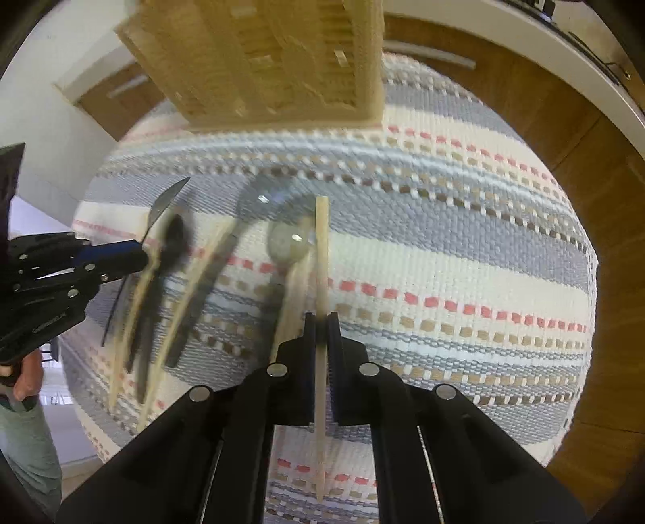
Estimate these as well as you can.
The distance between the camera and the surface at <469, 151> comes out to 16.0 cm.
From the surface at <204, 365> to the light wooden chopstick at <321, 242> it is 11.7 cm.
Checking the surface at <369, 79> against the surface at <204, 365>, the one with less depth is the surface at <369, 79>.
